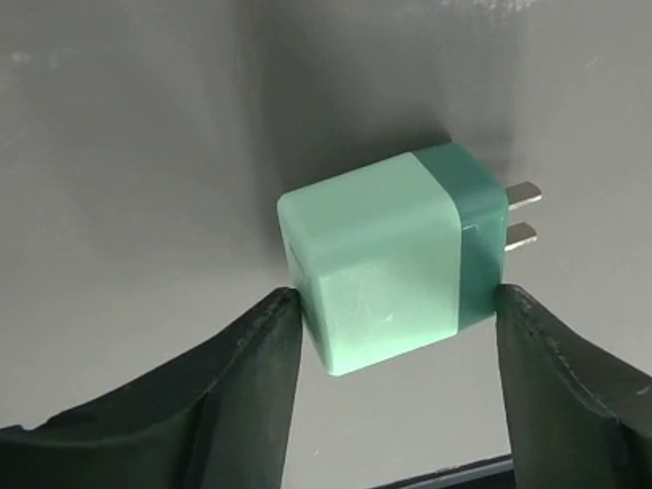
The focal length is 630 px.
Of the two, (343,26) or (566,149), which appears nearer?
(343,26)

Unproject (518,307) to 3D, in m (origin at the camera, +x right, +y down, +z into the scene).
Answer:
(0.038, 0.012, 0.122)

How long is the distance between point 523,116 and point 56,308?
12.2cm

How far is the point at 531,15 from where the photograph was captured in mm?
126

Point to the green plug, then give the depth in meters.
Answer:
(385,260), 0.124 meters

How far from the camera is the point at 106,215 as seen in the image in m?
0.146

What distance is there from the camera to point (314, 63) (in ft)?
0.419

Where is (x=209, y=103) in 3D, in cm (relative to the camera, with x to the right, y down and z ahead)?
(-2.4, -2.9, 13.1)

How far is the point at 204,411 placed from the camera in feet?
0.272

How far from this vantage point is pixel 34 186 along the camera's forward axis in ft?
0.453

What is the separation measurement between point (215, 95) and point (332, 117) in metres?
0.025

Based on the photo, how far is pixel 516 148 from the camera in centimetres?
14.8

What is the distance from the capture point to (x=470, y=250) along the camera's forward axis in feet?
0.420

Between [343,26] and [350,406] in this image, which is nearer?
[343,26]

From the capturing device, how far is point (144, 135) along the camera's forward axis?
134 mm

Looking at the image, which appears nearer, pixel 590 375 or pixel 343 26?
pixel 590 375

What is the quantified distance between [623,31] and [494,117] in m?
0.034

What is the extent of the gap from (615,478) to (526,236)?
10.2 cm
